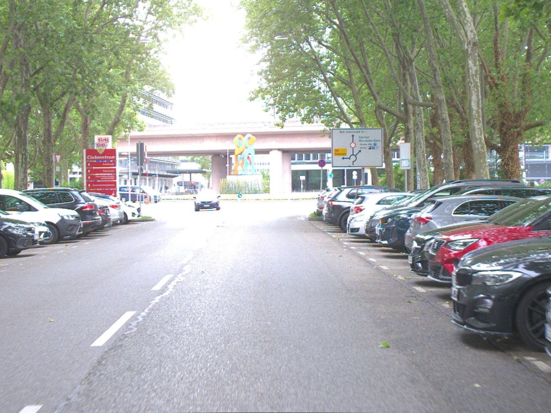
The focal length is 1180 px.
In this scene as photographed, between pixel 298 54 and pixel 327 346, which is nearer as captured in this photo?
pixel 327 346

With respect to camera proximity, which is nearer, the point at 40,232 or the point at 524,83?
the point at 40,232

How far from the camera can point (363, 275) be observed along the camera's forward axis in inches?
818

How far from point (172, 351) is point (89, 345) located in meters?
0.94

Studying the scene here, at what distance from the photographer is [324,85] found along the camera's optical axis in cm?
7769

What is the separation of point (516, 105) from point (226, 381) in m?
60.4

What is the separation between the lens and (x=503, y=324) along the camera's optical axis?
36.1ft

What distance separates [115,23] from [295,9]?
397 inches

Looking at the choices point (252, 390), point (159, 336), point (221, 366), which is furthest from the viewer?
point (159, 336)

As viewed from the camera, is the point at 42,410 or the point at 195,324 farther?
the point at 195,324

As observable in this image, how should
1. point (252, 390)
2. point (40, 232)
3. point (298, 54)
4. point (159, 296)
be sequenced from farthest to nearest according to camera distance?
point (298, 54)
point (40, 232)
point (159, 296)
point (252, 390)

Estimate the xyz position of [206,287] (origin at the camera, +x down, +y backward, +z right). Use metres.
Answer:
(1.23, -17.97, -1.05)

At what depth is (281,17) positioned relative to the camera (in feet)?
192

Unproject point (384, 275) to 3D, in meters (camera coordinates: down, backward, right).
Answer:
(1.19, -20.58, 1.91)

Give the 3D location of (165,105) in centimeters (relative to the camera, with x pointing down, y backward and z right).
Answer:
(-636, -7449, -697)

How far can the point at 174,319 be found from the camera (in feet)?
44.6

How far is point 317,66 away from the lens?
66.3 m

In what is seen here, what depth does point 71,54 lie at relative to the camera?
48.2 metres

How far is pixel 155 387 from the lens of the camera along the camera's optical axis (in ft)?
29.3

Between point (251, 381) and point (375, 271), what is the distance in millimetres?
12281

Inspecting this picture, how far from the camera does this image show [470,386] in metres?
9.14

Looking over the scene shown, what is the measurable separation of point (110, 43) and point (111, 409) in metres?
52.3

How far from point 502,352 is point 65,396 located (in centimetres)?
439
